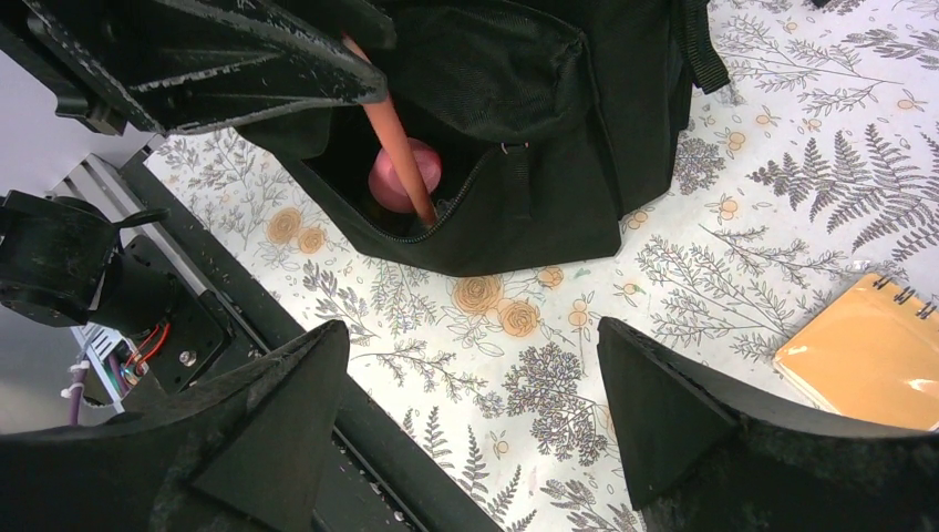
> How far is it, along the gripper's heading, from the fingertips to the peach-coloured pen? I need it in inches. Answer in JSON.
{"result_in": 4.1}
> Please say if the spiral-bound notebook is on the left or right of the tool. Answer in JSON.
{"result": "right"}
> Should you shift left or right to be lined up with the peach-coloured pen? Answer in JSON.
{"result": "left"}
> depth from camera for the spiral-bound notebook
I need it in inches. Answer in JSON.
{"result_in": 10.6}
